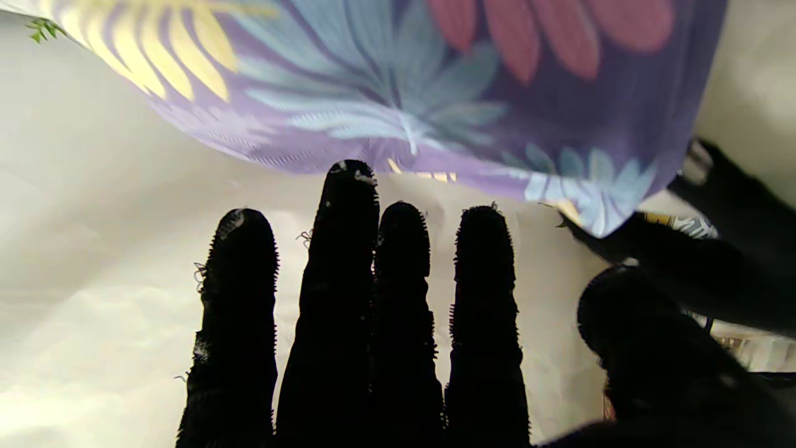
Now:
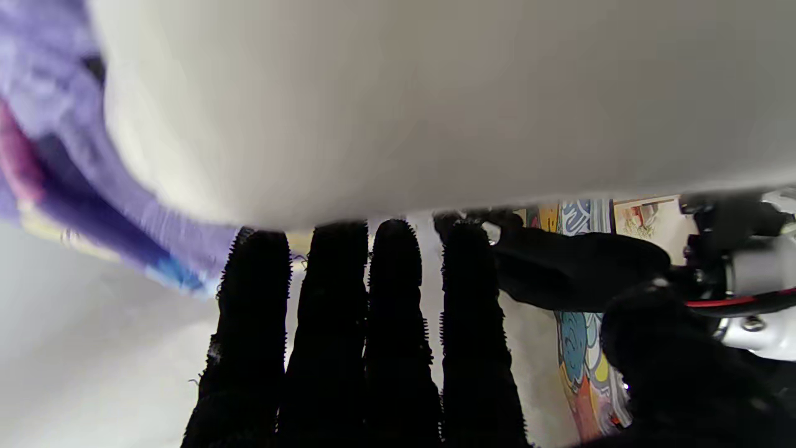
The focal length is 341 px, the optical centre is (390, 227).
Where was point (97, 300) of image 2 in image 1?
[211, 165]
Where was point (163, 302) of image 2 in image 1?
[260, 183]
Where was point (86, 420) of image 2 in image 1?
[185, 259]
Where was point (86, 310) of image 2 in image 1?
[202, 171]
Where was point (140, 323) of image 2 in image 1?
[240, 195]
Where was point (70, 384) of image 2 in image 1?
[179, 227]
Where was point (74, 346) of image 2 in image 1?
[188, 198]
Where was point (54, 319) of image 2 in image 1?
[177, 170]
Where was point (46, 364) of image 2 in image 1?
[165, 205]
